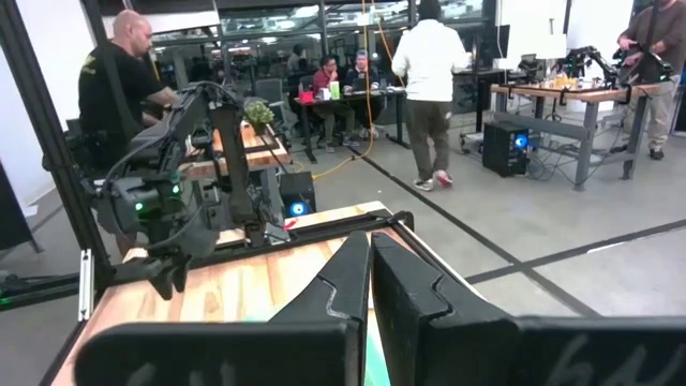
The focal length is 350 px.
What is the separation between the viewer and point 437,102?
2949 mm

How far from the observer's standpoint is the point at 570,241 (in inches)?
92.58

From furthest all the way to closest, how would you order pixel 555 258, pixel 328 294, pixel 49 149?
pixel 555 258
pixel 49 149
pixel 328 294

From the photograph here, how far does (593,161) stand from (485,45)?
5.577 ft

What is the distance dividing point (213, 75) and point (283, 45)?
3.245 feet

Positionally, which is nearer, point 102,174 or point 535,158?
point 102,174

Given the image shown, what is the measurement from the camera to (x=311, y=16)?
458.3 centimetres

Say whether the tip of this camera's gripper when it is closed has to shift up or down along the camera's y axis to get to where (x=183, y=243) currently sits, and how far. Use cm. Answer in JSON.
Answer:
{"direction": "down", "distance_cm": 6.9}

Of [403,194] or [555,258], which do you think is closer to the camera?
[555,258]

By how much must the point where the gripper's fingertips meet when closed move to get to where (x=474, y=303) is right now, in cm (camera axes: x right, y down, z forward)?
(1.4, 0.2, -4.5)

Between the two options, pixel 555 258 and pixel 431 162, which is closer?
pixel 555 258

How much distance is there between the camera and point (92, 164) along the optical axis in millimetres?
1798

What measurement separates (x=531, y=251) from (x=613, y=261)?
44.7 cm

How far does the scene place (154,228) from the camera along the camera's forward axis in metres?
0.550

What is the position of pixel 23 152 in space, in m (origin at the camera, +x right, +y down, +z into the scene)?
(-3.139, -0.375, 3.419)

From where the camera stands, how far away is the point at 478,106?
4.680 metres

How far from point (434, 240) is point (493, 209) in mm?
727

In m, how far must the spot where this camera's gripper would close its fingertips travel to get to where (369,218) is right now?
0.913

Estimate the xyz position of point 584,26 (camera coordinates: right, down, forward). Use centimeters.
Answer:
(246.3, -166.0, 349.1)

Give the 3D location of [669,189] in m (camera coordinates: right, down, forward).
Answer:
(2.793, -0.013, 2.942)

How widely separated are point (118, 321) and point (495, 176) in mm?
3575

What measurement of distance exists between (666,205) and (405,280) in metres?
3.634

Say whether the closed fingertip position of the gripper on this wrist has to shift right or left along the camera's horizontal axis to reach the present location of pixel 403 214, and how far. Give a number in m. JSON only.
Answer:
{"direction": "right", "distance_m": 0.164}

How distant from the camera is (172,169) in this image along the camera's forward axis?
0.547 m

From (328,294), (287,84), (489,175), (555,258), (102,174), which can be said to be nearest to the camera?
(328,294)

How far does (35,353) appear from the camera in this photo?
0.656m

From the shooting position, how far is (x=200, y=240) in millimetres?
581
